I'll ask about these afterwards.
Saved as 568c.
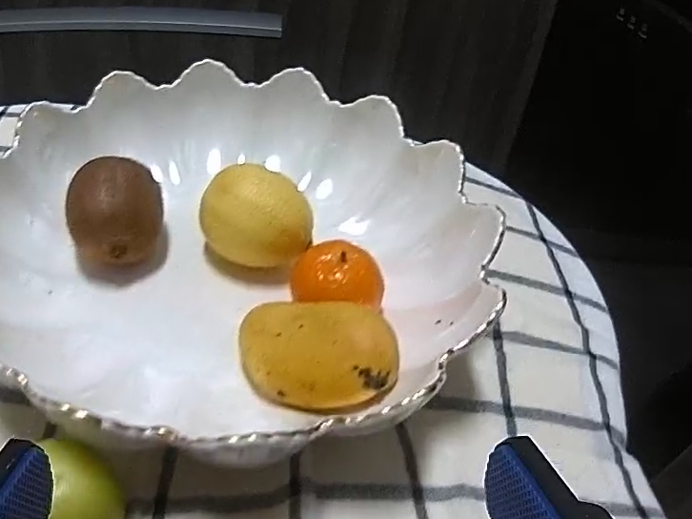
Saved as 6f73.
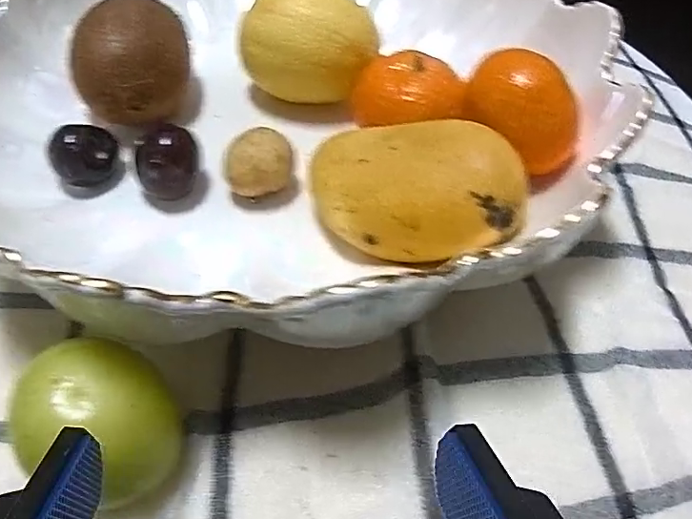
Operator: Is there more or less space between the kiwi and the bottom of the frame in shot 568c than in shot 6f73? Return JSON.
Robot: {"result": "less"}
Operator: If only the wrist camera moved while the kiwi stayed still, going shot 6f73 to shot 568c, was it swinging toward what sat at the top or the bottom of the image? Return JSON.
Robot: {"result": "the top"}
